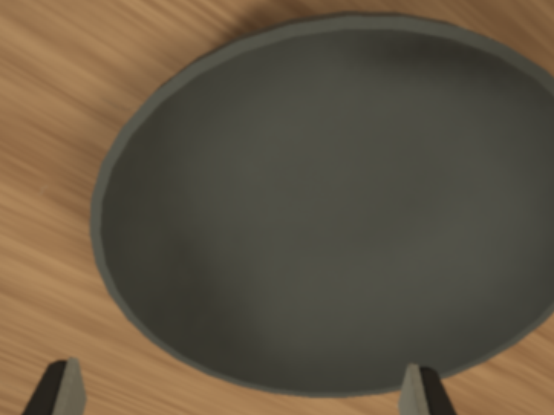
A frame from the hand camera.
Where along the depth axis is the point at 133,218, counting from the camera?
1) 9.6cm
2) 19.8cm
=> 2
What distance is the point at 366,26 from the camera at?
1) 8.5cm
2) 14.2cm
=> 2
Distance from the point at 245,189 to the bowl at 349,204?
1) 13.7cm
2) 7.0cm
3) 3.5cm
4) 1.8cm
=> 3
